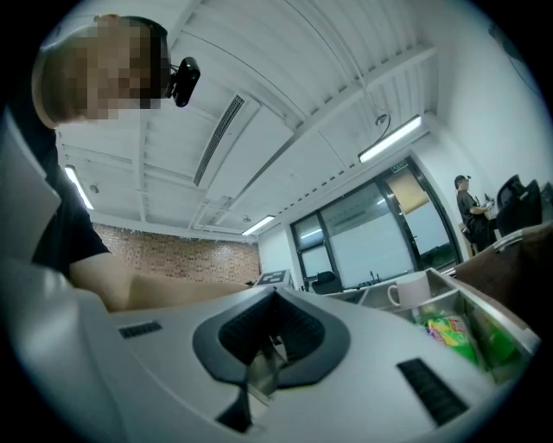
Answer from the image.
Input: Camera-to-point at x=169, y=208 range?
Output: Around 255 centimeters.
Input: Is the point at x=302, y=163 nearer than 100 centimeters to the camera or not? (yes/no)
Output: No.
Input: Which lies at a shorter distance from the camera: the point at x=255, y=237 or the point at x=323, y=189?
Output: The point at x=323, y=189.
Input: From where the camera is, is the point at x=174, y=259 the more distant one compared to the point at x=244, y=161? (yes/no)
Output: Yes.
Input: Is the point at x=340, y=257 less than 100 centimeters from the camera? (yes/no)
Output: No.
